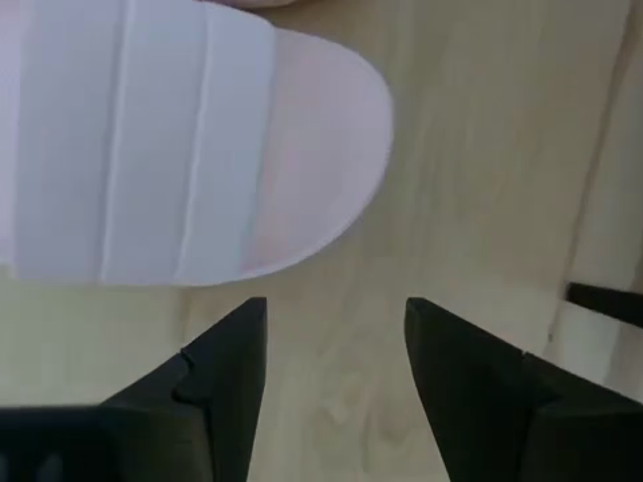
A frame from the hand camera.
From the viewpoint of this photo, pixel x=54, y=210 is 4.6 inches away.
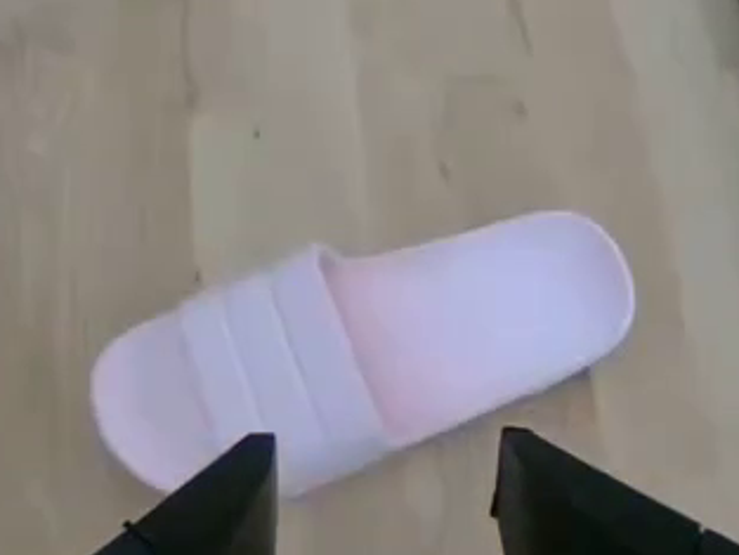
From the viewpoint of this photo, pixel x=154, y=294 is 15.2 inches away.
